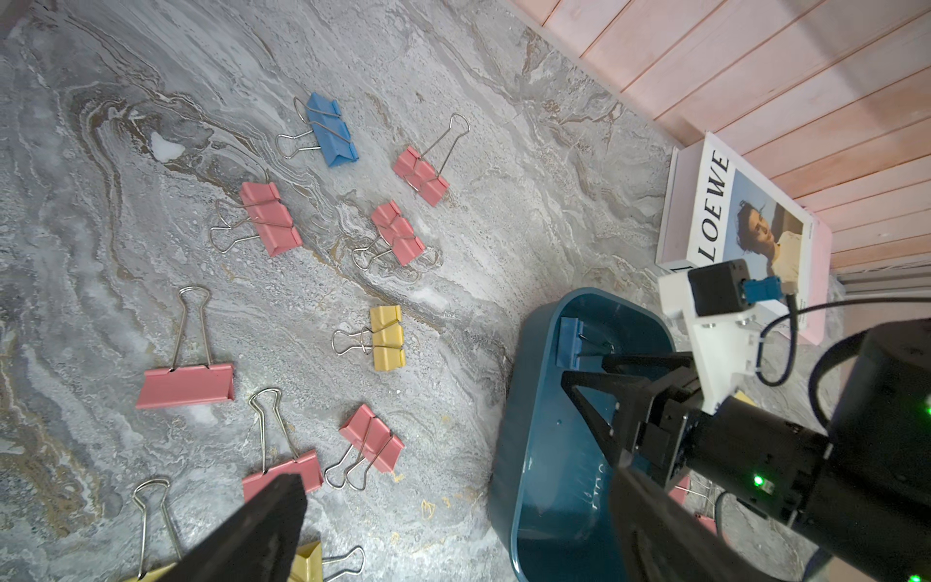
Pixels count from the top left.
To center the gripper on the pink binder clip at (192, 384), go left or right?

Easy: left.

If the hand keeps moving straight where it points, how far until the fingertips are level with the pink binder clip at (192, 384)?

113 mm from the fingertips.

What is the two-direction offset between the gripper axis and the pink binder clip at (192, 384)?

It's 182 mm left and 63 mm down in the gripper's frame.

